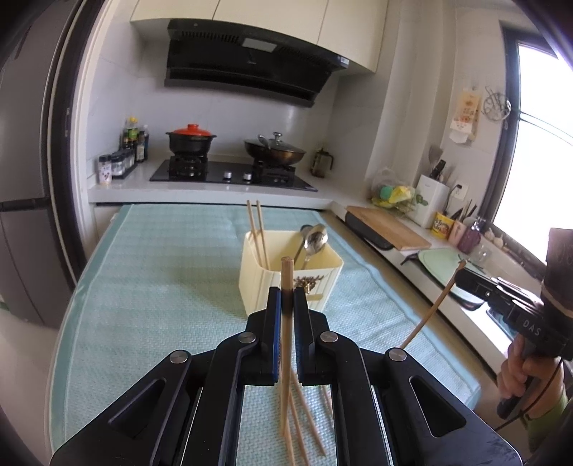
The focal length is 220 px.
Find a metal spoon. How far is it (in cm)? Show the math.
Pixel: (305, 228)
Edge pixels: (297, 260), (307, 224)
Size in the image = √((307 - 297)² + (260 - 224)²) = 37 px
Actual size ≈ 7.7 cm
Depth = focal length × actual size / size in the image = 220 × 7.7 / 37 = 45.8 cm
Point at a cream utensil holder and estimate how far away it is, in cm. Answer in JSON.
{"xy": [317, 279], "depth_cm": 35.9}
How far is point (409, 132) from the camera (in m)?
0.958
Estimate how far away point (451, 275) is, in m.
0.530
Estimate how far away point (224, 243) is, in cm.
58.7
